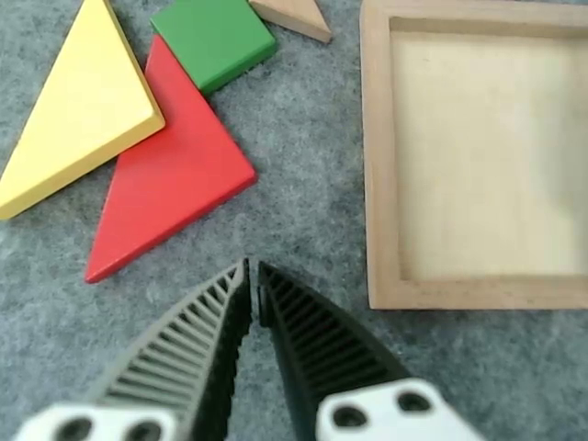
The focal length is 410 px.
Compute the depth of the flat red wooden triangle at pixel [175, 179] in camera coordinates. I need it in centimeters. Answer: It's 14.5 centimeters away.
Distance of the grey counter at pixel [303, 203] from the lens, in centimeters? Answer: Somewhere near 15.5 centimeters.
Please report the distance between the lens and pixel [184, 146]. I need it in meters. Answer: 0.149 meters or so.
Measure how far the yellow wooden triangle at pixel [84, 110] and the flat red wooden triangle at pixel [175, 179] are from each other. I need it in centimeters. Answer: Best guess: 3.8 centimeters.
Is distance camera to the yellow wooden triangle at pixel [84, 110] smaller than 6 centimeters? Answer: Nope.
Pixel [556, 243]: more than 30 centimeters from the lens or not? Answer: Nope.
